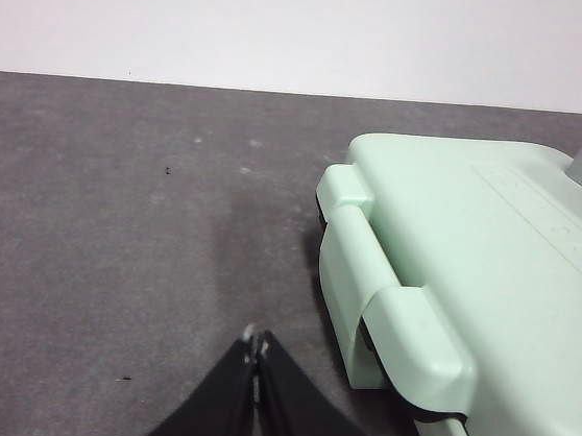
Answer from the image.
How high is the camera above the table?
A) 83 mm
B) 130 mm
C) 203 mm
C)
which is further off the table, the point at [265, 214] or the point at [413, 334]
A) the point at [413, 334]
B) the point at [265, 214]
A)
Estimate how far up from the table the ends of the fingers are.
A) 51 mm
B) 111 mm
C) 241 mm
B)
